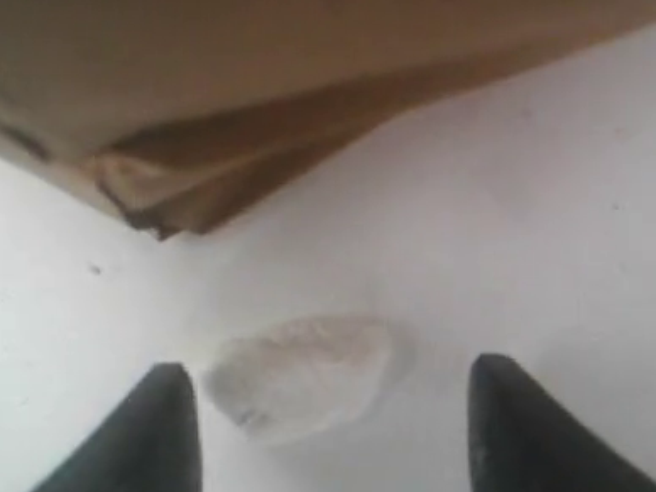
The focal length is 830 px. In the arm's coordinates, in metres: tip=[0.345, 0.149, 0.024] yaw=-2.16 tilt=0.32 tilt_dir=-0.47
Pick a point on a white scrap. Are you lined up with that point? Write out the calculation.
White scrap: pixel (295, 377)
Going straight down, the gripper lands at: (314, 391)
Offset right in the image ~ -0.003 m
Offset up in the image ~ 0.003 m
Image right, in the arm's axes = (cos(yaw), sin(yaw)) = (cos(-2.16), sin(-2.16)) = (-0.556, -0.831)
Image up, in the arm's axes = (-sin(yaw), cos(yaw)) = (0.831, -0.556)
Move = offset right * image right + offset up * image up = -0.003 * (-0.556, -0.831) + 0.003 * (0.831, -0.556) = (0.004, 0.001) m
New position = tip + move = (0.345, 0.149) + (0.004, 0.001) = (0.349, 0.150) m
Length of the move = sqrt(0.004**2 + 0.001**2) = 0.004 m
Lined up (within 0.02 m)? 0.004 < 0.02, so yes
